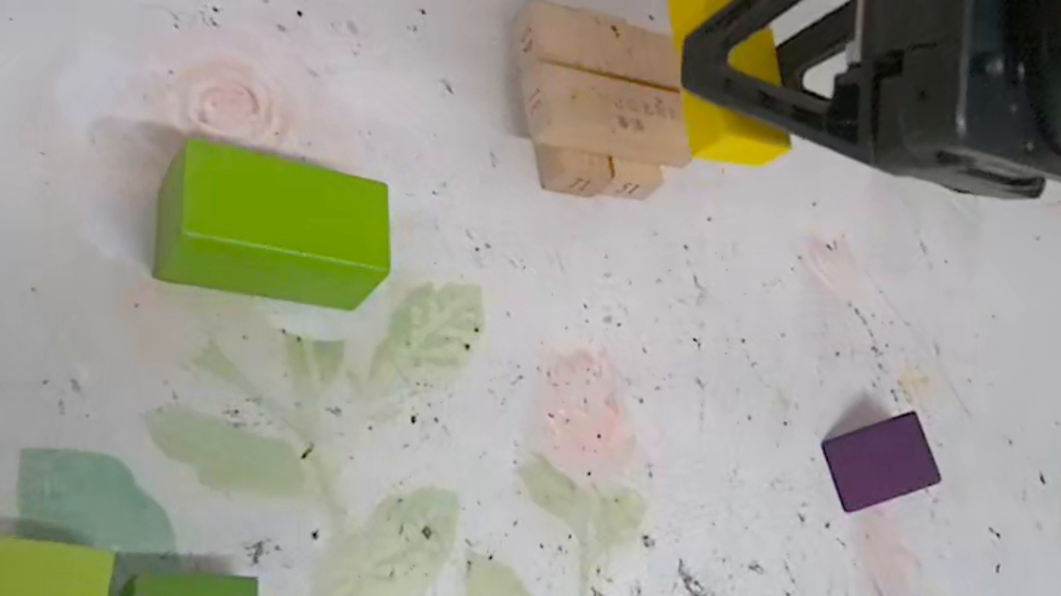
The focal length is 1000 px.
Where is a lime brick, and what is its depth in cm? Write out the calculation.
Location: (270, 227)
Edges: (159, 206), (389, 244)
Size in the image = sqrt((389 - 159)**2 + (244 - 206)**2) = 233 px
True size ~ 6.3 cm
Distance = focal length * true size / size in the image = 1000 * 6.3 / 233 = 27.0 cm
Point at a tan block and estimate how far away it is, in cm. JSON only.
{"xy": [565, 37], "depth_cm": 37.6}
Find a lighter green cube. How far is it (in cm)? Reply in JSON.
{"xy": [34, 590], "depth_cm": 22.7}
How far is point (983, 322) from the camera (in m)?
0.529
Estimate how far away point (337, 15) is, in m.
0.356
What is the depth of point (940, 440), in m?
0.470
